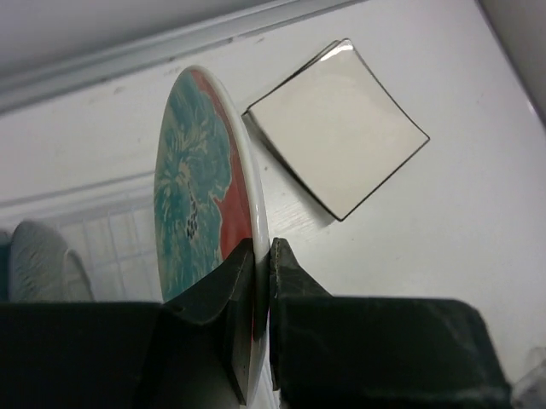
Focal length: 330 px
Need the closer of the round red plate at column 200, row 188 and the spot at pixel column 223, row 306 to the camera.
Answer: The spot at pixel column 223, row 306
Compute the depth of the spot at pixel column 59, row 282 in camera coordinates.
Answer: Approx. 26.7 cm
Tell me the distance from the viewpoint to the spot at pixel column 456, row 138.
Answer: Approx. 58.6 cm
